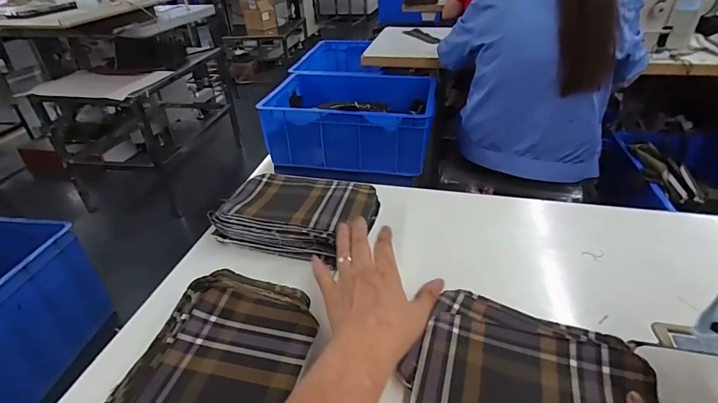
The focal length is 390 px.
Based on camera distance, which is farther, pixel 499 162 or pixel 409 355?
pixel 499 162

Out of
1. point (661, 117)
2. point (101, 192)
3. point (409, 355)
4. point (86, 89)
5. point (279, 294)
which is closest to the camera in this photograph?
point (409, 355)

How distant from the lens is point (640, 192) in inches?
45.20

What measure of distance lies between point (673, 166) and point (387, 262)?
49.28 inches

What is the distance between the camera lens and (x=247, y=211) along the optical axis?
0.52m

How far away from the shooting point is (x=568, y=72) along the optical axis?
0.92 meters

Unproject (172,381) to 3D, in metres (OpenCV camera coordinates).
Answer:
(-0.169, 0.164, 0.354)

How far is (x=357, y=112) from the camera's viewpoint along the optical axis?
110.2cm

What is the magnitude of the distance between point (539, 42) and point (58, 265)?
1.46 m

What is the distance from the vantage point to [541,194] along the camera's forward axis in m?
1.15

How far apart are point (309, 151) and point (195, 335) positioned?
2.853 ft

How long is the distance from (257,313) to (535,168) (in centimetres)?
88.8

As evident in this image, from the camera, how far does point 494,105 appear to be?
3.399 feet

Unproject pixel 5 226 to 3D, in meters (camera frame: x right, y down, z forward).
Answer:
(-1.114, 0.080, 1.226)

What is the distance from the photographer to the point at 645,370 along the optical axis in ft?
1.13

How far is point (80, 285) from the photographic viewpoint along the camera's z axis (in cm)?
123.5

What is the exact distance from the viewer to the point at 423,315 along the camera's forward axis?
35.4 centimetres

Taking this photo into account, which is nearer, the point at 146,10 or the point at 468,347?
the point at 468,347

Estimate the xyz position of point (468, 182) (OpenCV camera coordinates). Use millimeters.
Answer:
(340, -59, 1206)

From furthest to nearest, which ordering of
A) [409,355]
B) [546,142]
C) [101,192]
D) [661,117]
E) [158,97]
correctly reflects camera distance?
[158,97]
[101,192]
[661,117]
[546,142]
[409,355]

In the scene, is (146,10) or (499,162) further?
(146,10)

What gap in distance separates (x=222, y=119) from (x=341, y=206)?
2.21 m

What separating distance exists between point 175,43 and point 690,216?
2114 millimetres
